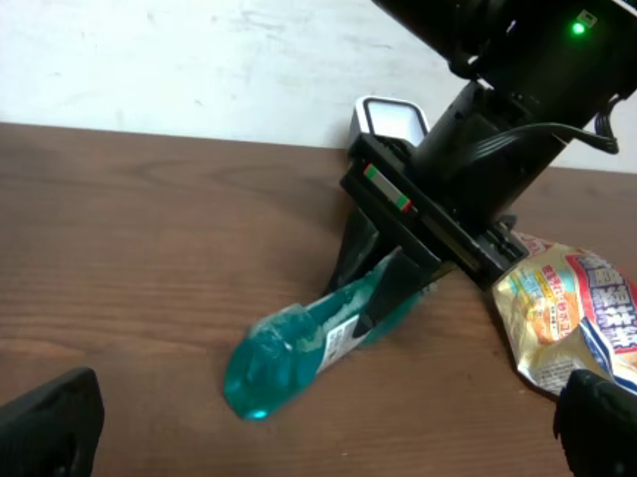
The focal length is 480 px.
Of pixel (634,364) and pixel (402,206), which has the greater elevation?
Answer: pixel (402,206)
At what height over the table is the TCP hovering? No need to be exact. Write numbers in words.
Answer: seventeen centimetres
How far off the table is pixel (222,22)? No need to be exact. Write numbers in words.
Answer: fourteen centimetres
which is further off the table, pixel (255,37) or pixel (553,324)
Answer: pixel (255,37)
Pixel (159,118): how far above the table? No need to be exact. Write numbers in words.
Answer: two centimetres
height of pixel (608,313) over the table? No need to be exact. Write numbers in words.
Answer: six centimetres
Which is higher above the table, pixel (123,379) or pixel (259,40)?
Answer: pixel (259,40)
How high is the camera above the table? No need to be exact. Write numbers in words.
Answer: twenty-five centimetres
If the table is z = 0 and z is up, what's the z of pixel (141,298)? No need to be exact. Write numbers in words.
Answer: zero centimetres
